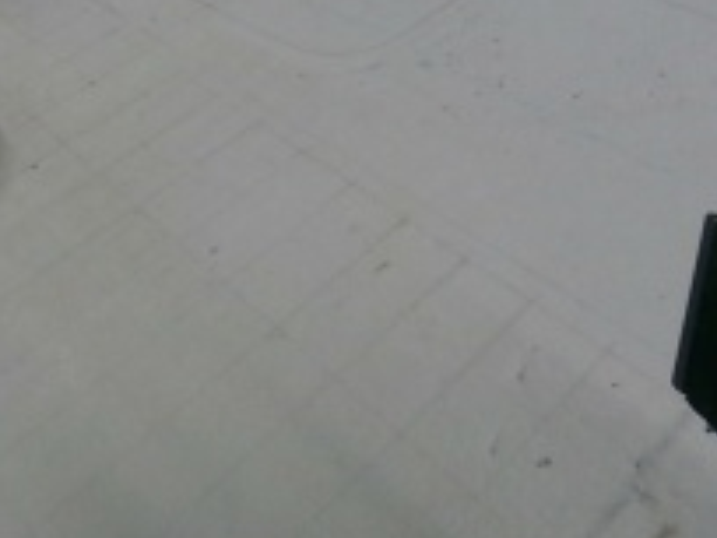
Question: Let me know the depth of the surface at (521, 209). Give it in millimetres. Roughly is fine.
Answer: 210 mm or so.

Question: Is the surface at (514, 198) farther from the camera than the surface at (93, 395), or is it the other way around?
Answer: The surface at (514, 198) sits farther back.

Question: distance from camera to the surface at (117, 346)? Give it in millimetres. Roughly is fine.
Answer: 183 mm or so.

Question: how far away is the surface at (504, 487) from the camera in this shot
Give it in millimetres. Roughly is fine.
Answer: The surface at (504, 487) sits about 165 mm away.

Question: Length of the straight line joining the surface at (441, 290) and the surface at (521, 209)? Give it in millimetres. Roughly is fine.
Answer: 35 mm

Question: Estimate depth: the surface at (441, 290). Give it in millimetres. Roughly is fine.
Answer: It's roughly 194 mm from the lens.

